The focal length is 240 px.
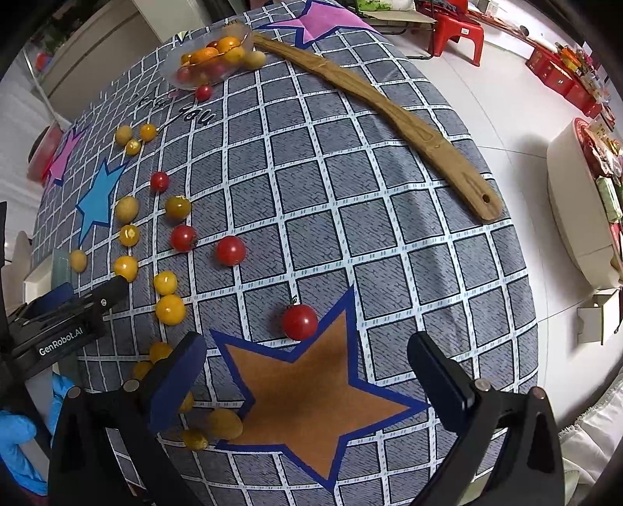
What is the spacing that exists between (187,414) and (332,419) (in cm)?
11.9

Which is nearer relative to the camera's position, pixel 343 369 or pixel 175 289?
pixel 343 369

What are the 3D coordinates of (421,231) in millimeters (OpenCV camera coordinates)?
(80, -24, 153)

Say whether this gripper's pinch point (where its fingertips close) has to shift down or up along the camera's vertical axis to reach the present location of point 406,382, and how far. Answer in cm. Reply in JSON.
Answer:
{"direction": "down", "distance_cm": 4.1}

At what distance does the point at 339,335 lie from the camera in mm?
151

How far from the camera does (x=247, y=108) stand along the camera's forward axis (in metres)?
0.197

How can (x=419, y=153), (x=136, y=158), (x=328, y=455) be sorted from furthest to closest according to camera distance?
(x=136, y=158) > (x=419, y=153) > (x=328, y=455)

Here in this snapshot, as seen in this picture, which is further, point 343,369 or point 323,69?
point 323,69

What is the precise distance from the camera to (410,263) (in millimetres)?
153

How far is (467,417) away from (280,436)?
0.136 metres

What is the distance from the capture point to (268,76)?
8.07 inches

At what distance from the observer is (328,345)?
151 millimetres

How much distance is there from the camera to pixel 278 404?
147 millimetres

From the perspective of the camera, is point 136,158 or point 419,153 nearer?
point 419,153

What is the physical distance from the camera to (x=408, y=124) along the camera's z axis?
6.37 inches

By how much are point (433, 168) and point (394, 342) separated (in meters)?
0.136

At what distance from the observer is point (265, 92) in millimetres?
199

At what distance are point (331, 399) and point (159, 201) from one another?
223 mm

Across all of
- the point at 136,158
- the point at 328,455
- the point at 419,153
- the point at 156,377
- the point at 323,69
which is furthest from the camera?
the point at 136,158

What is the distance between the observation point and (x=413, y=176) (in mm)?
160

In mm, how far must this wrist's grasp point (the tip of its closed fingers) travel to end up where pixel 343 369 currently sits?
43

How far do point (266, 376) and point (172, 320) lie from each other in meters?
0.081

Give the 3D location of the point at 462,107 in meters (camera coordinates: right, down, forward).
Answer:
(0.704, -0.709, 0.724)

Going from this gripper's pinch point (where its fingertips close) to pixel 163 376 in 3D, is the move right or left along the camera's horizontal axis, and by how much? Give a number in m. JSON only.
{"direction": "left", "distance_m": 0.052}

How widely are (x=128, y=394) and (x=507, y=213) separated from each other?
0.256 meters

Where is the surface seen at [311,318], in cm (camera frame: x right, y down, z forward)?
(0.3, 3.2, 14.1)

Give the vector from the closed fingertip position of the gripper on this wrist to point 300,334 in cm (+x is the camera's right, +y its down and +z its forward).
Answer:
(-0.4, 0.4, 1.0)
